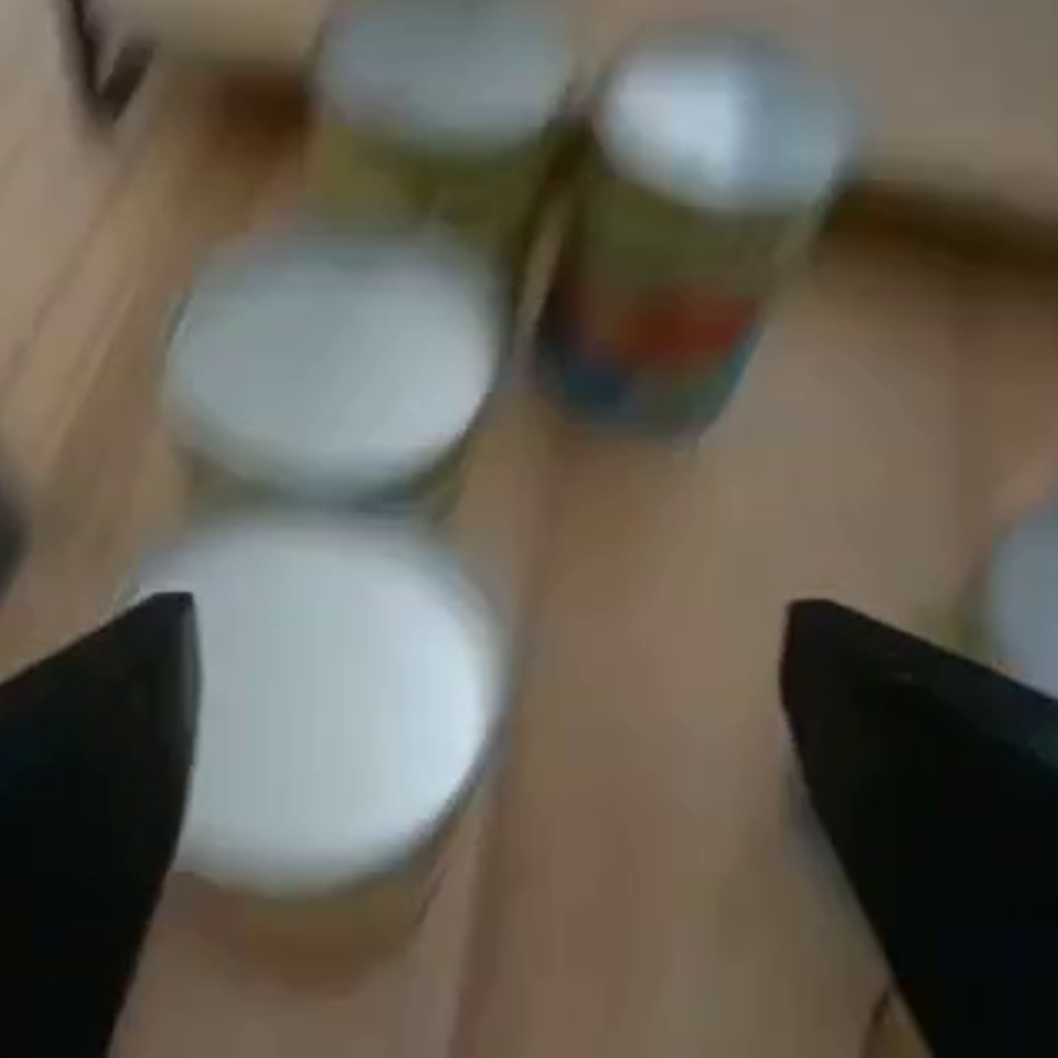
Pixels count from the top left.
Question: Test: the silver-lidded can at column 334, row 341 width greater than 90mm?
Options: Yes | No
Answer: No

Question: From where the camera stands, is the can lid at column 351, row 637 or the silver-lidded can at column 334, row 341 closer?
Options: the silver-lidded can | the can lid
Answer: the can lid

